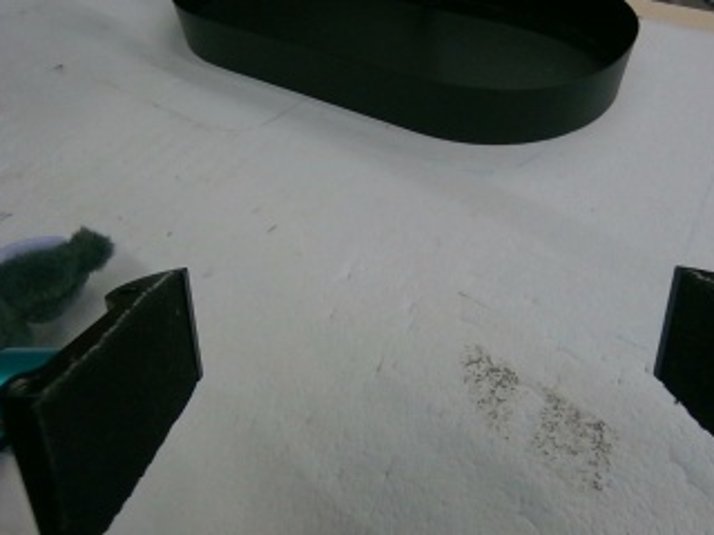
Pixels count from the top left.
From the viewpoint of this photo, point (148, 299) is 8.0 centimetres away.
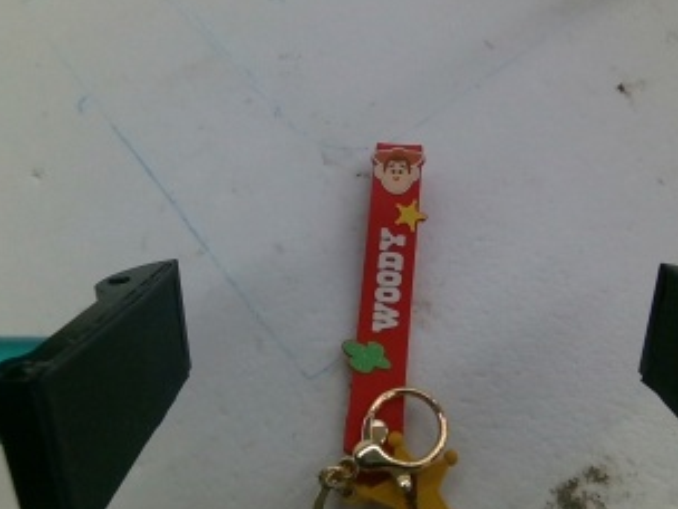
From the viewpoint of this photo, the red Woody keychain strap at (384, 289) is 15.5 centimetres away.
